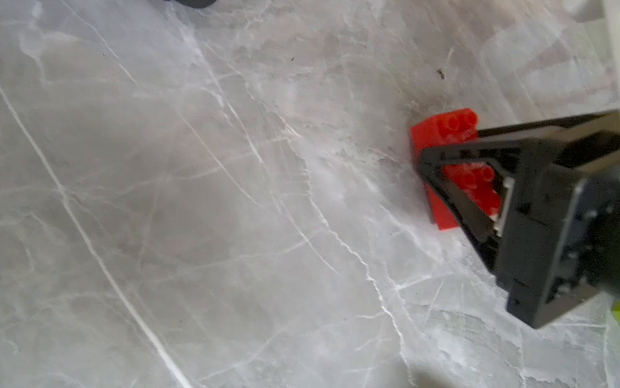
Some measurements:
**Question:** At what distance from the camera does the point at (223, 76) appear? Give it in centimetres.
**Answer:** It's 20.2 centimeters away.

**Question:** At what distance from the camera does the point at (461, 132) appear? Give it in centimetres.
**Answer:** It's 24.5 centimeters away.

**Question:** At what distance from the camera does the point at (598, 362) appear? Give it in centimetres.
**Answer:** It's 30.5 centimeters away.

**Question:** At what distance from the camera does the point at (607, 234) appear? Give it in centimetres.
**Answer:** It's 15.6 centimeters away.

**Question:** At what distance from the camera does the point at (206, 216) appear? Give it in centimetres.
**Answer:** It's 17.9 centimeters away.

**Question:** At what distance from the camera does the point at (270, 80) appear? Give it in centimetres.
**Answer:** It's 21.6 centimeters away.

